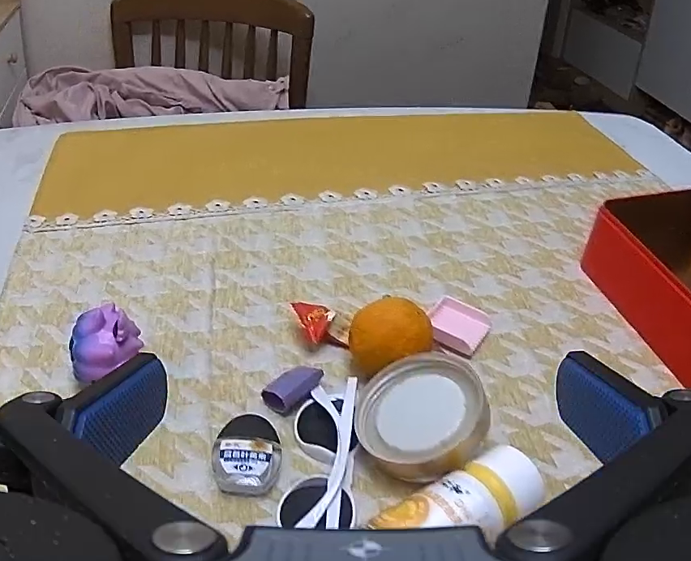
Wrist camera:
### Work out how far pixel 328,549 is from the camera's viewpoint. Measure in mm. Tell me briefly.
Pixel 328,549 has a depth from the camera of 61mm.

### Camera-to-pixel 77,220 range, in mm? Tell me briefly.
Pixel 77,220 has a depth from the camera of 506mm.

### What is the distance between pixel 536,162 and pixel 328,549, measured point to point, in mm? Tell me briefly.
The distance separating pixel 536,162 and pixel 328,549 is roughly 655mm.

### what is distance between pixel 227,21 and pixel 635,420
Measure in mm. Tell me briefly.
The Euclidean distance from pixel 227,21 to pixel 635,420 measures 1209mm.

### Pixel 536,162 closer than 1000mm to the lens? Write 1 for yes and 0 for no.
1

